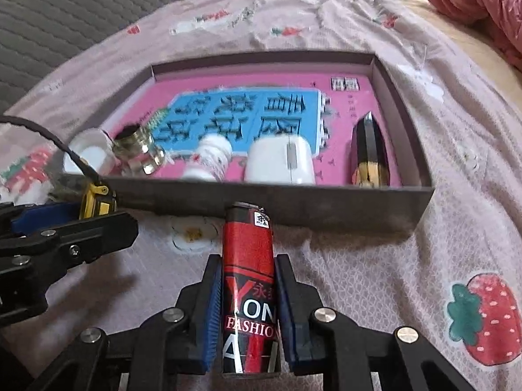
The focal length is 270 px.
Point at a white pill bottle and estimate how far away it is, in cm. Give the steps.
Pixel: (208, 157)
Endpoints: (193, 153), (227, 167)
Span in pixels = sqrt((227 - 193)**2 + (167 - 153)**2) = 37 px
Real span ~ 2.5 cm
Depth = focal length * real span / span in pixels = 270 * 2.5 / 37 = 18.2 cm
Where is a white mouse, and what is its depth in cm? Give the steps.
Pixel: (282, 159)
Endpoints: (247, 157), (312, 159)
Span in pixels = sqrt((312 - 247)**2 + (159 - 157)**2) = 65 px
Real span ~ 4.2 cm
Depth = focal length * real span / span in pixels = 270 * 4.2 / 65 = 17.4 cm
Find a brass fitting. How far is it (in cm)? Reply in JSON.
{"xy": [137, 146], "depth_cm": 20.1}
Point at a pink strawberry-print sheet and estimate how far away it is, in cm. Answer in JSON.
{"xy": [475, 237], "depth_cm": 13.0}
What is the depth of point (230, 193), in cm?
15.5
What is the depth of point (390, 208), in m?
0.139
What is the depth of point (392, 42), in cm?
38.9
